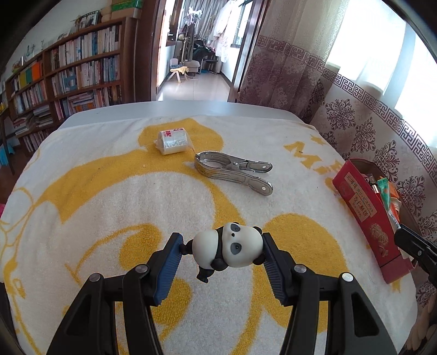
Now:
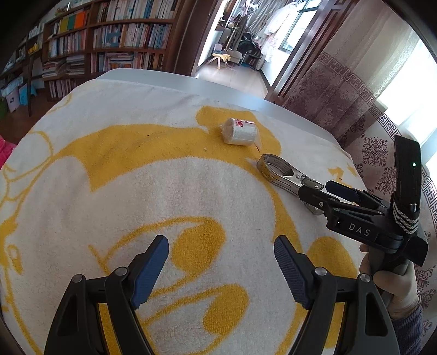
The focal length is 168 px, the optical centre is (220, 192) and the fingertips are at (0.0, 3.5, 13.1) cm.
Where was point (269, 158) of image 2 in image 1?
[206, 155]
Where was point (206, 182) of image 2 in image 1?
[144, 194]
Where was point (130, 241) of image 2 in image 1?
[90, 254]
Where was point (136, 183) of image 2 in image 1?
[91, 209]
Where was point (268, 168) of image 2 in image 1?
[202, 165]
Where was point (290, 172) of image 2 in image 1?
[229, 161]
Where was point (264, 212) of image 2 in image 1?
[202, 207]
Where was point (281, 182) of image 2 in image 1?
[220, 174]
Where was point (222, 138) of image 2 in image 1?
[159, 152]
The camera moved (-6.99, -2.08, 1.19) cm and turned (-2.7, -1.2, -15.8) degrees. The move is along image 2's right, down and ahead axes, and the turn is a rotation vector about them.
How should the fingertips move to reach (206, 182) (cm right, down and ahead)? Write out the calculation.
In image 1: (144, 194)
Lens distortion: too large to triangulate
Depth ~ 18.1 cm
Right of the camera = (x - centre x) * depth / focal length = (206 - 220) * 18.1 / 168 = -1.5 cm
Down from the camera = (y - centre y) * depth / focal length = (182 - 192) * 18.1 / 168 = -1.1 cm
From the fingertips = (right, down, depth) - fingertips = (-1.5, -1.1, 18.1) - (0.0, 3.5, 13.1) = (-1.5, -4.6, 5.0) cm
Would the fingertips close on that exact spot? no
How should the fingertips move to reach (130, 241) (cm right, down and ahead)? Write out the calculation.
In image 1: (90, 254)
Lens distortion: too large to triangulate
Depth ~ 11.9 cm
Right of the camera ~ -7.4 cm
Down from the camera ~ 4.0 cm
From the fingertips = (right, down, depth) - fingertips = (-7.4, 4.0, 11.9) - (0.0, 3.5, 13.1) = (-7.4, 0.5, -1.2) cm
Would the fingertips close on that exact spot? no
